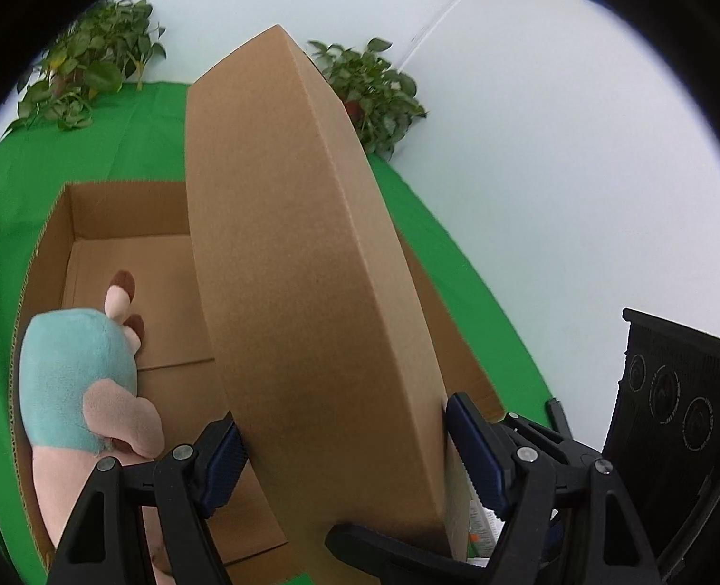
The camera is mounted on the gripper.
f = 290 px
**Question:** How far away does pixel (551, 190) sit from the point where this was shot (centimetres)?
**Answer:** 60.7

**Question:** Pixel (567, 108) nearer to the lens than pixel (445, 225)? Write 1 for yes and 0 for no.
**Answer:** 1

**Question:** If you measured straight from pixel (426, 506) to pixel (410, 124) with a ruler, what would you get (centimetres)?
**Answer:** 114.7

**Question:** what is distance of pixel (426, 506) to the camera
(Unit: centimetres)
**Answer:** 7.1

